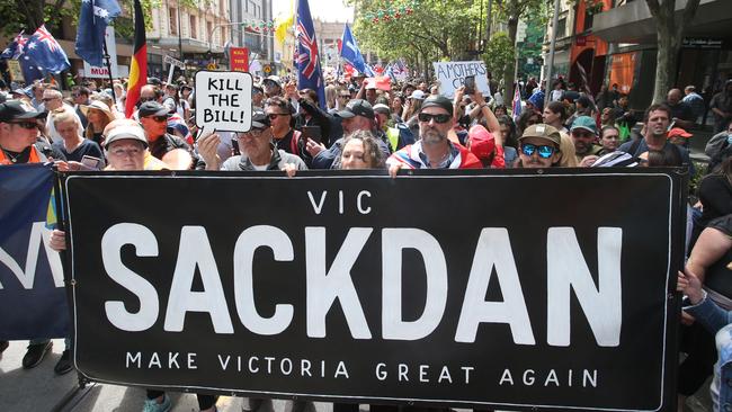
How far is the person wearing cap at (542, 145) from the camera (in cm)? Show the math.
Endpoints: (540, 123), (540, 168)
Real size ≈ 29.3 cm
Size in pixels = 168 − 123 = 45 px
Focal length ≈ 510 px
Depth = focal length × real size / size in pixels = 510 × 29.3 / 45 = 332.1 cm
